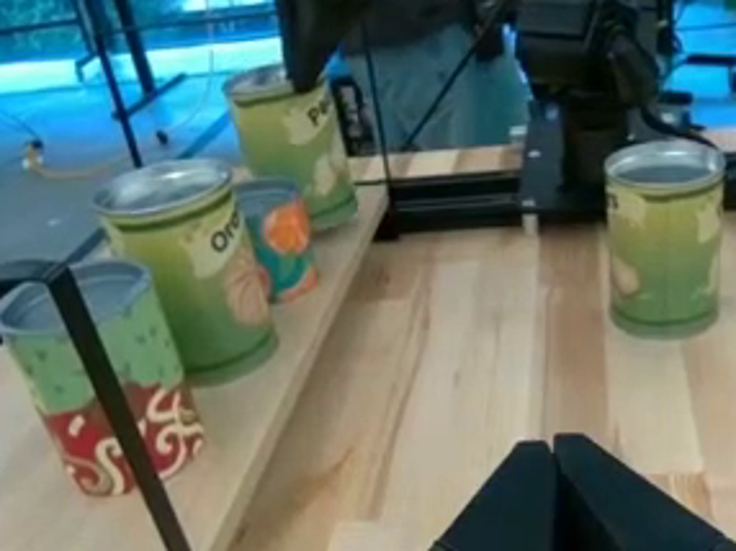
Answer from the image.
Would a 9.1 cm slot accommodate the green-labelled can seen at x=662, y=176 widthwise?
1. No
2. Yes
2
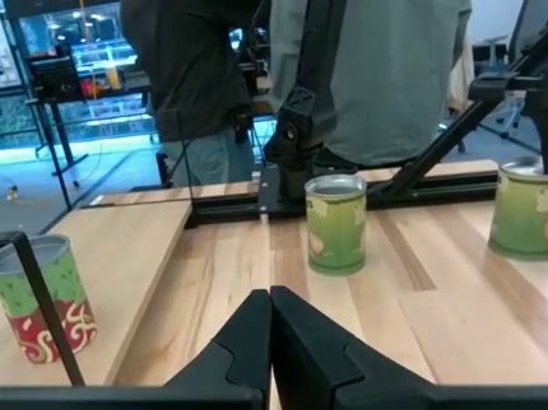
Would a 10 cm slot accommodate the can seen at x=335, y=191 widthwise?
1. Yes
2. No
1
